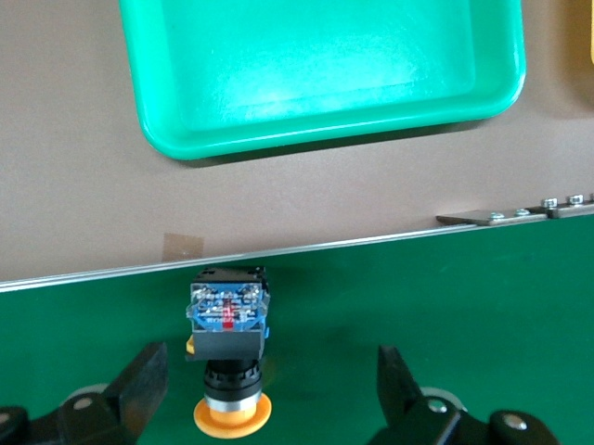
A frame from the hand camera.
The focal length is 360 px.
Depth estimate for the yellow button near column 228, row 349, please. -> About 0.151 meters from the camera.
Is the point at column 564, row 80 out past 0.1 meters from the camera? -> Yes
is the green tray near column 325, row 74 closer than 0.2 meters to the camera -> No
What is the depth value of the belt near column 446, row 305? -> Depth: 0.196 meters.
